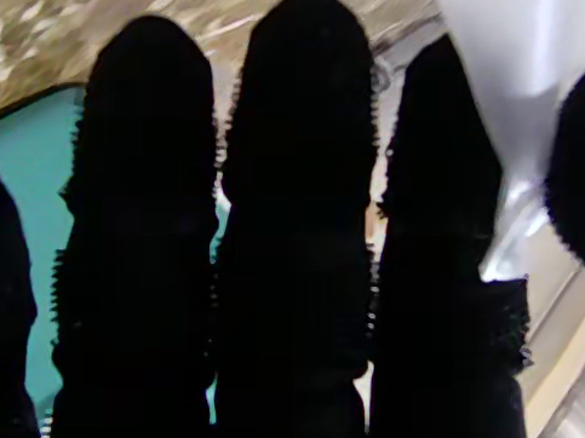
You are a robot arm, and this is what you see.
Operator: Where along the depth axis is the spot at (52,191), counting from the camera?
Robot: 226 mm
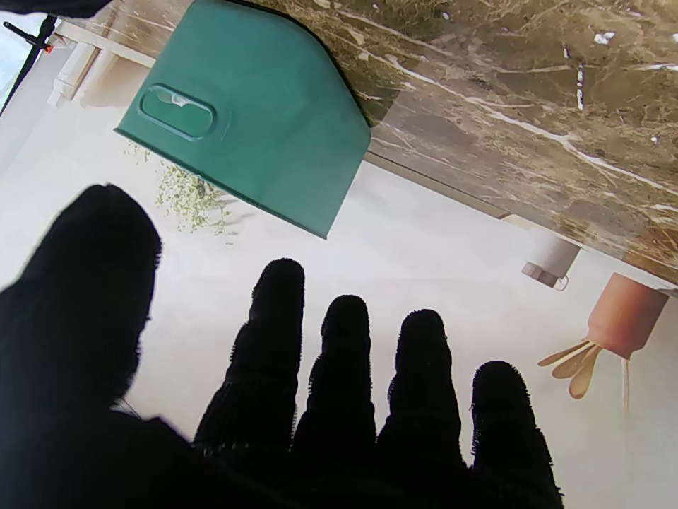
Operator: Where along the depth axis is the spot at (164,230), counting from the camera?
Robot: 766 mm
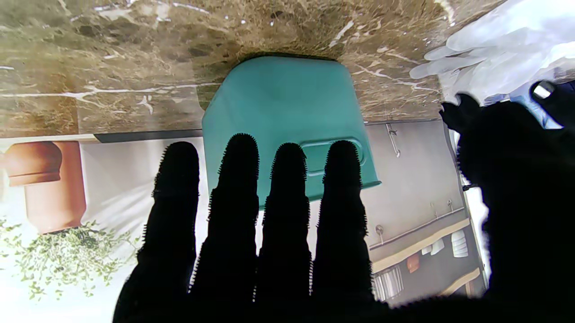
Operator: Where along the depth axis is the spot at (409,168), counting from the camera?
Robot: 894 mm
